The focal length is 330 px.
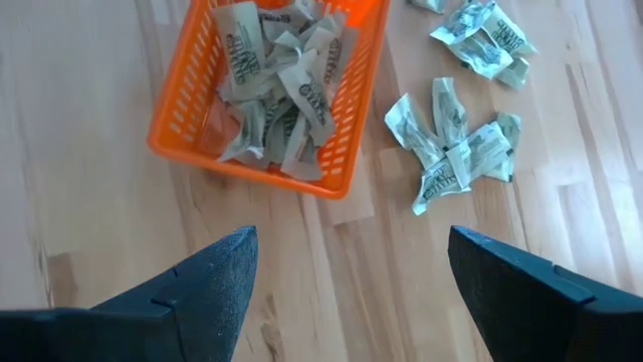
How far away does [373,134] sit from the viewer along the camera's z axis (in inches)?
10.24

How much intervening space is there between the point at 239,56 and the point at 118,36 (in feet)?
0.307

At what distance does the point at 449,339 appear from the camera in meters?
0.259

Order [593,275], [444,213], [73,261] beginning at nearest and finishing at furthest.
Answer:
[73,261]
[444,213]
[593,275]

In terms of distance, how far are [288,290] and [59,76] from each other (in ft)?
0.693

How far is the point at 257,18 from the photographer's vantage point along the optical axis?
202mm

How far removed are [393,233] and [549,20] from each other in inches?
10.28

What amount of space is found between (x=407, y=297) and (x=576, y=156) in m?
0.212

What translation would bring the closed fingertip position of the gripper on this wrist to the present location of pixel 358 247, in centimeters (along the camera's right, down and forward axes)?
(1.3, 3.1, 14.0)

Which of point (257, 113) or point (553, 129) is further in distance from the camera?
point (553, 129)

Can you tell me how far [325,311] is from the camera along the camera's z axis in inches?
9.40

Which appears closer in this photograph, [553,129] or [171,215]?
[171,215]

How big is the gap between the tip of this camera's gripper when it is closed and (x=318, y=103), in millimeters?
132

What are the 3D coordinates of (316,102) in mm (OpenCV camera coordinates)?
(-7, -54, 219)

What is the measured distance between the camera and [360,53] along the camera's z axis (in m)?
0.225

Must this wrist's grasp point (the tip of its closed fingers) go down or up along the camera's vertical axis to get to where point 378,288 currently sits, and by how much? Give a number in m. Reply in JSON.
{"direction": "down", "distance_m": 0.062}

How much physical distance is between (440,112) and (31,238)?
30.3 cm

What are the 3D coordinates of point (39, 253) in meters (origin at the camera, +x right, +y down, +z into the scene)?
(-0.180, 0.045, 0.202)

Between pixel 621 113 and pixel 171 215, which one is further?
pixel 621 113

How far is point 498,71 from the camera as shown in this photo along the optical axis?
287 mm

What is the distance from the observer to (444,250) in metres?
0.265

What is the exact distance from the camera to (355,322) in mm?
243

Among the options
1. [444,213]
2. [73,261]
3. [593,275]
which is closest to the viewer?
[73,261]

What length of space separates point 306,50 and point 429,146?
0.125 metres

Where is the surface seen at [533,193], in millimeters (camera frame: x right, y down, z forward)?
(186, 10, 290)

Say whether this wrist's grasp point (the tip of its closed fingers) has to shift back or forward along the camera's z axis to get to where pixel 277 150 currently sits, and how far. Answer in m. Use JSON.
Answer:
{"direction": "forward", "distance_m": 0.121}

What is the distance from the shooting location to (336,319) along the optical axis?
0.788ft
